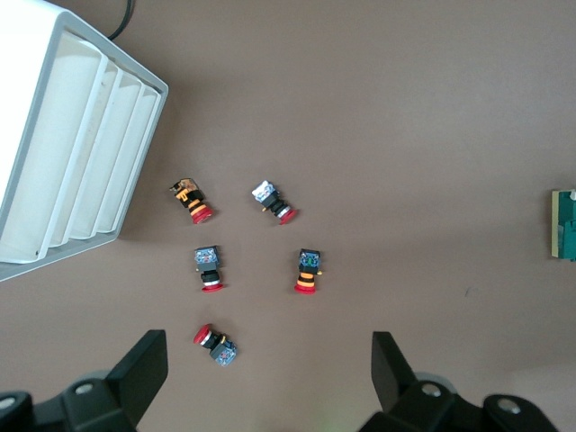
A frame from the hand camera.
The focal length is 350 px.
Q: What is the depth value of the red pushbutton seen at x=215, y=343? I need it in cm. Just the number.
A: 63.5
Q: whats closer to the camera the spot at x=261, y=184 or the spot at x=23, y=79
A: spot at x=23, y=79
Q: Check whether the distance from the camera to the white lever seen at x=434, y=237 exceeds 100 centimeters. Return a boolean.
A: White lever not visible.
